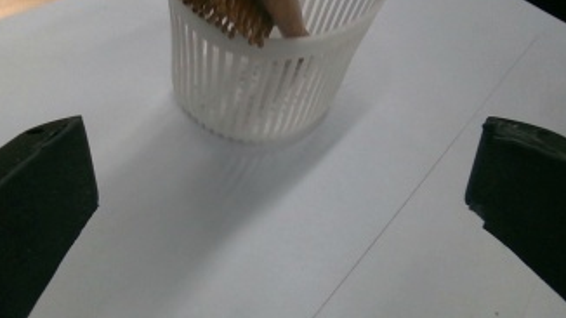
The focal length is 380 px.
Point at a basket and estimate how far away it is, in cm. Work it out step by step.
Location: (256, 91)
Opposite edges: (173, 54), (357, 45)
Apparent size = √((357 - 173)² + (54 - 45)²) = 184 px
Real size ≈ 10.7 cm
Distance from the camera = focal length × real size / apparent size = 380 × 10.7 / 184 = 22.1 cm
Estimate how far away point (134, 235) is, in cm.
20.8
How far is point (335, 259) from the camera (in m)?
0.222
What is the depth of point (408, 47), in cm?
35.4
